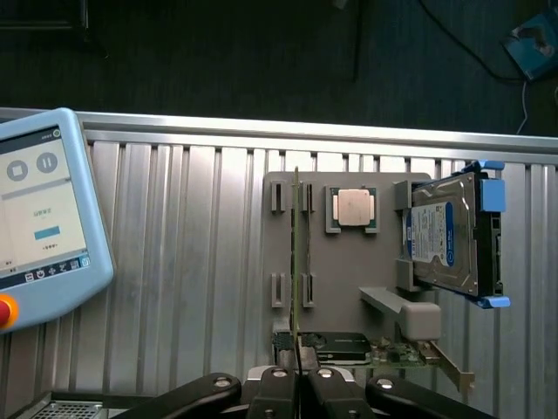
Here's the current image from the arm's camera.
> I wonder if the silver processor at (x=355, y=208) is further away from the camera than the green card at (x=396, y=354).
Yep
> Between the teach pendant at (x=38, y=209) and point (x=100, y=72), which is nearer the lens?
The teach pendant at (x=38, y=209)
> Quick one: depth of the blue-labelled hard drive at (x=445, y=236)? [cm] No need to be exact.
31 centimetres
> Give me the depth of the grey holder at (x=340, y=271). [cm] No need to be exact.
41 centimetres
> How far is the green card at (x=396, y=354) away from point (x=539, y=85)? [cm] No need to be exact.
152 centimetres
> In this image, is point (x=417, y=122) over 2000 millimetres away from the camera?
Nope
